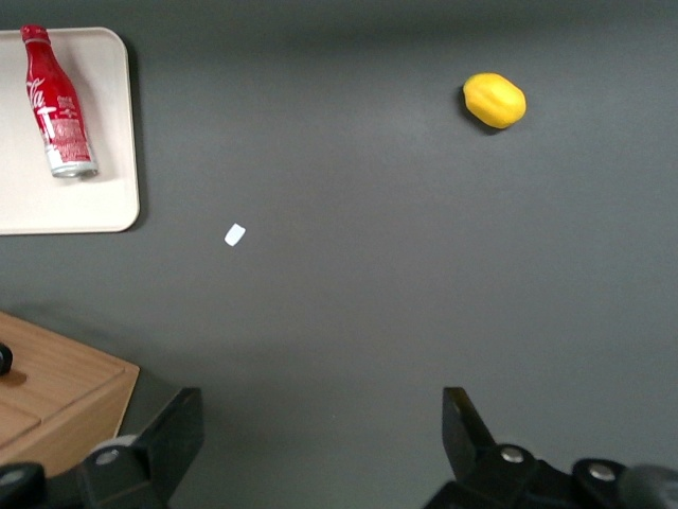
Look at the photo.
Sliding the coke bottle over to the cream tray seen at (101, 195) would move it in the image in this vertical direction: down.
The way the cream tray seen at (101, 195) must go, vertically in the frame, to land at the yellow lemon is up.
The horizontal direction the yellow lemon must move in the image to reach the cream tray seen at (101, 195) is left.
